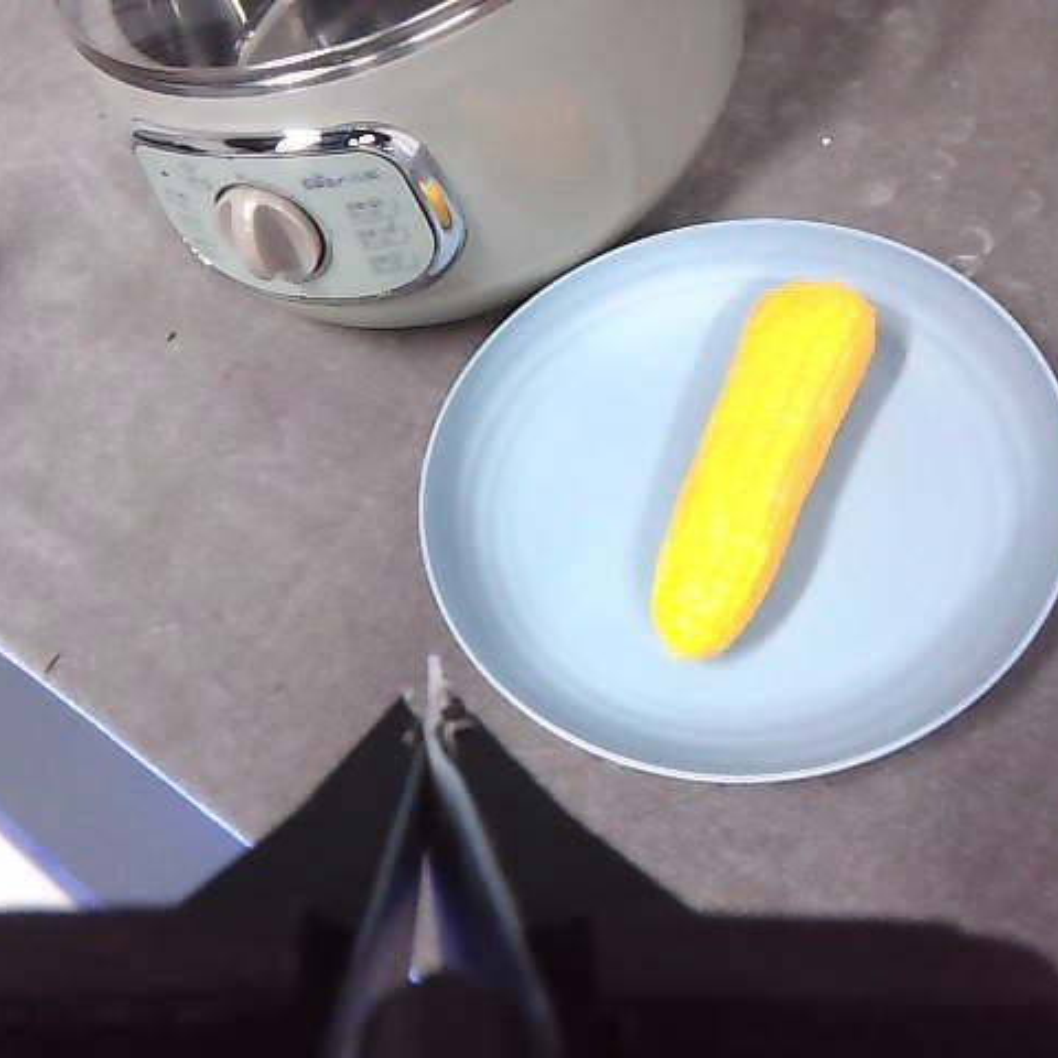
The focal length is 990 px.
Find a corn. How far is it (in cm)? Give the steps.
Pixel: (812, 331)
Endpoints: (674, 653), (833, 282)
Span in the image = √((833 − 674)² + (653 − 282)²) = 404 px
True span ≈ 13.0 cm
Distance = focal length × true span / span in the image = 990 × 13.0 / 404 = 31.9 cm
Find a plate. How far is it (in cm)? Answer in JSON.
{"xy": [933, 541], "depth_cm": 30.8}
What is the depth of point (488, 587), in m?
0.34
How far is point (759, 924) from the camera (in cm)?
5.8
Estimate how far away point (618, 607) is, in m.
0.33
